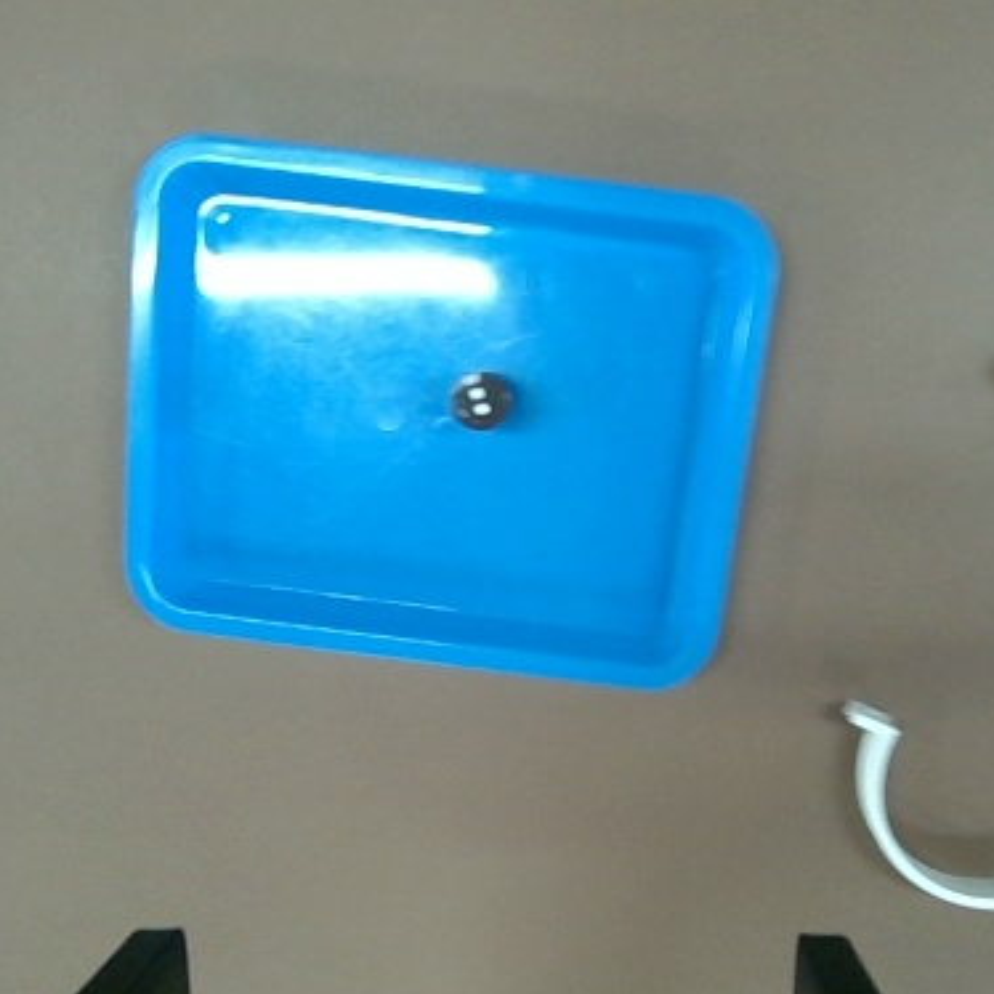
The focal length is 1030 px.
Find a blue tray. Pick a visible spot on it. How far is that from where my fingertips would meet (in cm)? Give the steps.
Where the fingertips would meet: pixel (491, 993), depth: about 16.4 cm
Blue tray: pixel (325, 498), depth: about 58.7 cm
Forward = object depth - fingertip depth = 58.7 - 16.4 = 42.3 cm
Right of the fingertips: about -12.1 cm
Down from the fingertips: about -12.2 cm
Straight-line distance = sqrt(forward^2 + right^2 + down^2) = sqrt(42.3^2 + (-12.1)^2 + (-12.2)^2) = 45.7 cm
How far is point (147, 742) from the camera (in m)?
0.625
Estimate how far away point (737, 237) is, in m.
0.522
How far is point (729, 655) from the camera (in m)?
0.604
